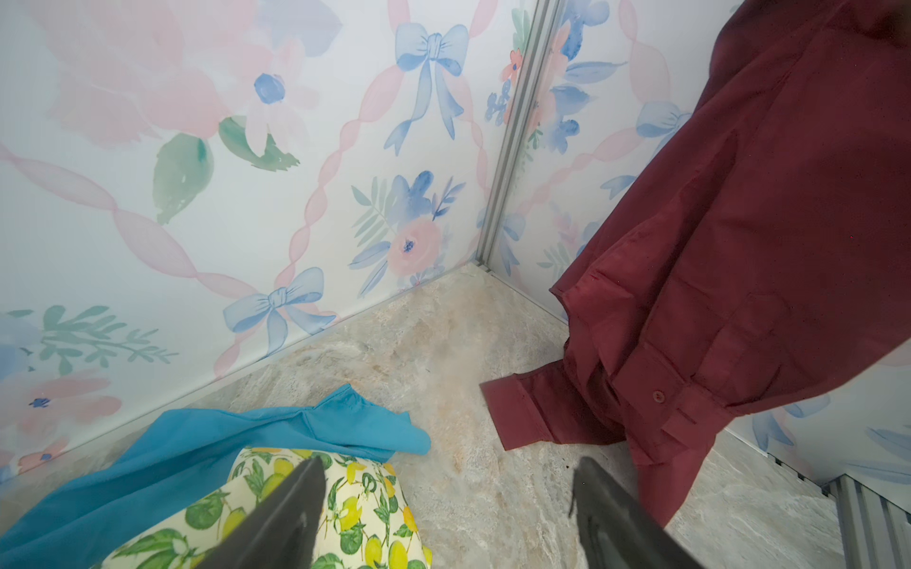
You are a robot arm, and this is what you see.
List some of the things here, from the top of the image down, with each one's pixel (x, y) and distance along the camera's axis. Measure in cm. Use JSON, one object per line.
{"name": "blue cloth", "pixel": [185, 455], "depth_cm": 31.4}
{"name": "lemon print cloth", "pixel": [366, 520], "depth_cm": 29.0}

